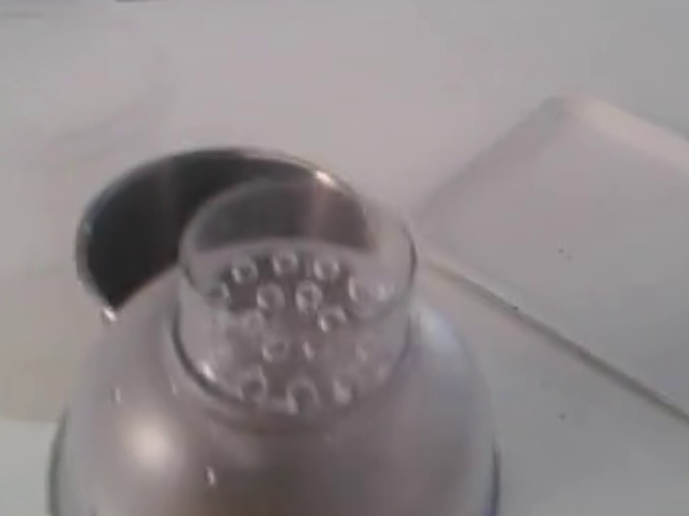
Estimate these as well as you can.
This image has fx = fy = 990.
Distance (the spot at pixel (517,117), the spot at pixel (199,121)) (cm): 18.0
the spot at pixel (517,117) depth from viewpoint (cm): 56.2
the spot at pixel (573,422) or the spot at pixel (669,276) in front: spot at pixel (573,422)
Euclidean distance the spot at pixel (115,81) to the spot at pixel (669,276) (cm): 27.8
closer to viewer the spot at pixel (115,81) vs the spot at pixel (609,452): spot at pixel (115,81)
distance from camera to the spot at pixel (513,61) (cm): 60.8
